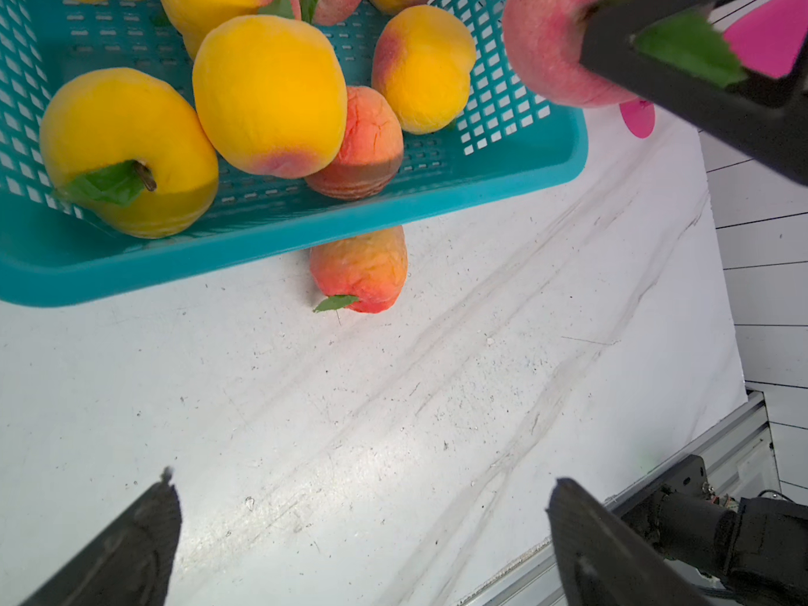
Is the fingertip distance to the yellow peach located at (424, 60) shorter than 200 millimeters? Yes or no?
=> no
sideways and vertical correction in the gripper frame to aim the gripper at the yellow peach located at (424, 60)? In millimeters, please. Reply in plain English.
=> Aligning the claw with the yellow peach located at (424, 60) in the gripper's own frame takes 49 millimeters right and 89 millimeters up.
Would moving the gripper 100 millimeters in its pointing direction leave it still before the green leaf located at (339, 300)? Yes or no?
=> yes
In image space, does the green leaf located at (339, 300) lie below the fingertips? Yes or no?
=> No.
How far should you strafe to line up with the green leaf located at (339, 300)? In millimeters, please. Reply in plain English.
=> To line the gripper up with the green leaf located at (339, 300), it needs to move 8 millimeters left.
